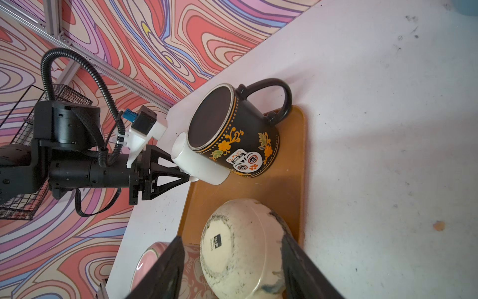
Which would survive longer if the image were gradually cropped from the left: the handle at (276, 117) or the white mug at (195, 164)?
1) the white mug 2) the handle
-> 2
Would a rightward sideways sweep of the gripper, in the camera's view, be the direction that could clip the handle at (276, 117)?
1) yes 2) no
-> 1
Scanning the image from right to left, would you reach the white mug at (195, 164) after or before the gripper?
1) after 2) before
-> 1
